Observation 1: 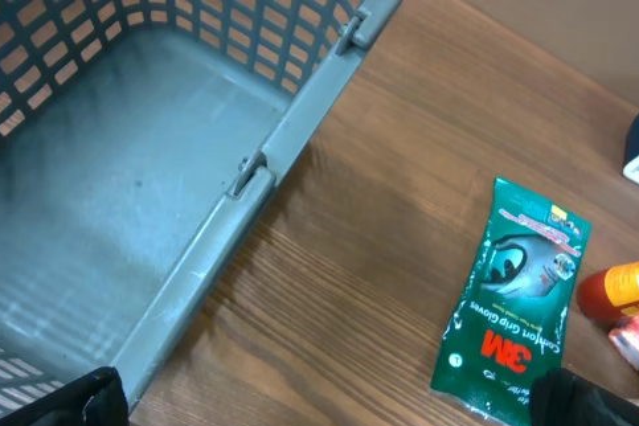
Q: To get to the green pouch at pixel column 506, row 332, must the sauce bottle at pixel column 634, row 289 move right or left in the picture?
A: Left
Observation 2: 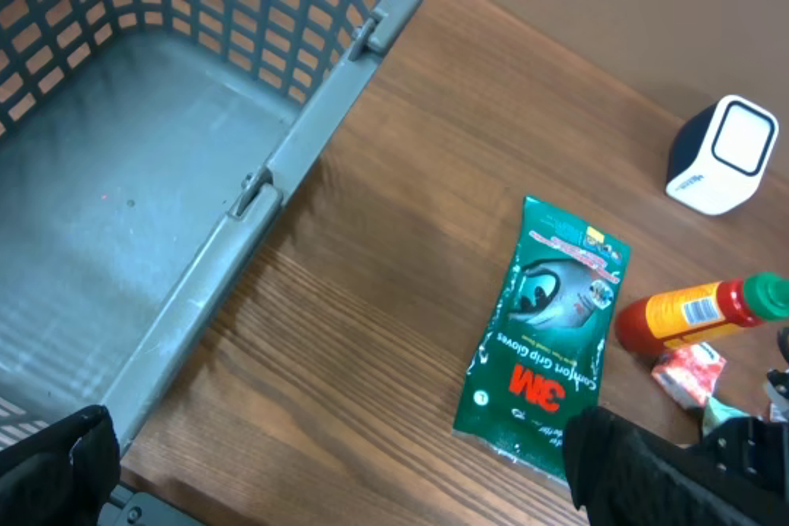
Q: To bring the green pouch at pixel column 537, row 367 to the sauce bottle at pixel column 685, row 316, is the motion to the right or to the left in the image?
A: Right
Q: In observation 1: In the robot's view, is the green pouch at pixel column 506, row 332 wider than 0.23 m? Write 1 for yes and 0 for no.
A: 0
